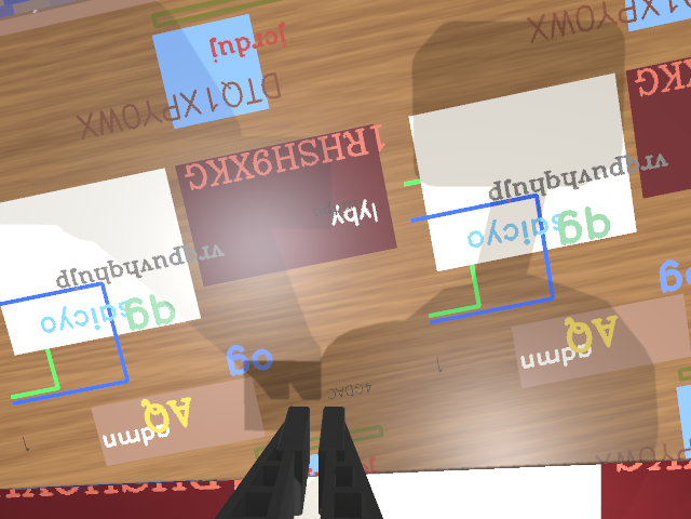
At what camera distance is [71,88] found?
18.0 cm

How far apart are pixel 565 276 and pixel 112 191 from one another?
168 mm

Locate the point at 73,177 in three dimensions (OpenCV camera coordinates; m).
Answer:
(-0.099, -0.030, 0.184)

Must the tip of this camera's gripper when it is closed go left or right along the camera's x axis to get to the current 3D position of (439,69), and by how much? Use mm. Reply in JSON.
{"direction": "right", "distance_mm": 43}

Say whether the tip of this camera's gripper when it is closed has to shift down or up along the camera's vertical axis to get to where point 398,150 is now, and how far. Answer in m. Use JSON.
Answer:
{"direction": "up", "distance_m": 0.098}

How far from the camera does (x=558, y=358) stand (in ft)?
0.62

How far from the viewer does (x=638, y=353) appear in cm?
18.8

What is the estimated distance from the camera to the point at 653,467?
0.19 meters

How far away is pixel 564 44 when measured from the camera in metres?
0.17

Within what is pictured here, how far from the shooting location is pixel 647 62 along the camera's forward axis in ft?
0.58

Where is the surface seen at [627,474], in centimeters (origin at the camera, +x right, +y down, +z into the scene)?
(10.8, 8.2, 19.3)

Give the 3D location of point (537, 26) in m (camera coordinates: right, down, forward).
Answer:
(0.066, -0.081, 0.175)

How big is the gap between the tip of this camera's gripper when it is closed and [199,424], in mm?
52

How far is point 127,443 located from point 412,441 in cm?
11.0

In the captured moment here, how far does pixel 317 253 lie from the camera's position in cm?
18.5

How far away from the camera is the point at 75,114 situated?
181mm

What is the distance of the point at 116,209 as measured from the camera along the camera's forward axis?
18.5cm

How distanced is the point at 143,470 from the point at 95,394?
35 millimetres

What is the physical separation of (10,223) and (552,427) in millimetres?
216

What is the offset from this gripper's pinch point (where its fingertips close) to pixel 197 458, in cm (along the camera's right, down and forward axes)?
(-4.8, 1.8, 2.6)

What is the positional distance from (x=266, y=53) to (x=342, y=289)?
0.09 meters

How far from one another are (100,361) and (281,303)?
0.238ft
